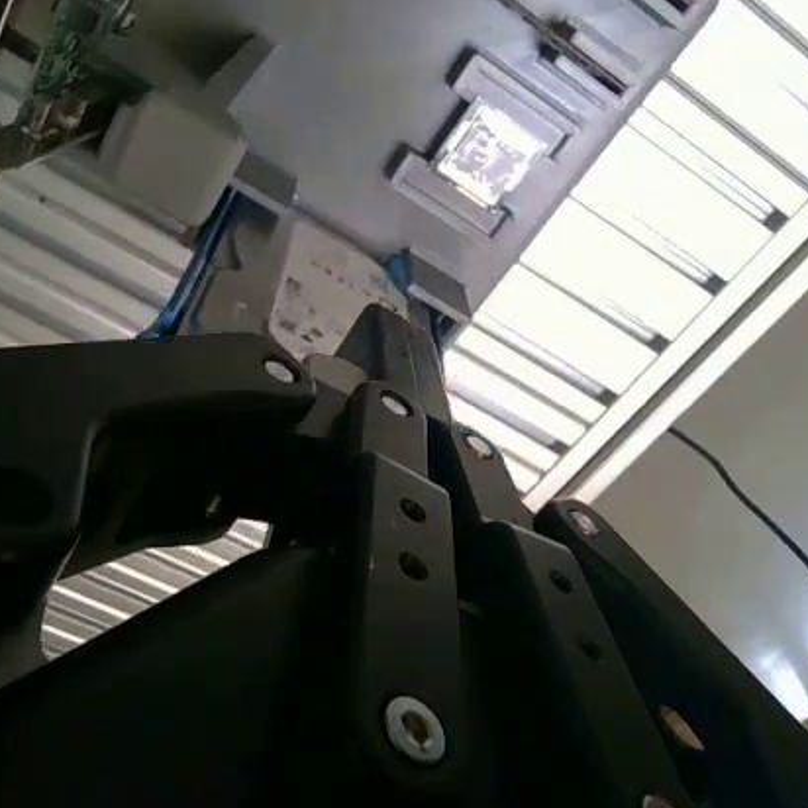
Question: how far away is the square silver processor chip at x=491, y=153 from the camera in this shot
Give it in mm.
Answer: 327 millimeters

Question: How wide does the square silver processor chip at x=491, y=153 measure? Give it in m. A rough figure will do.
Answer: 0.04 meters

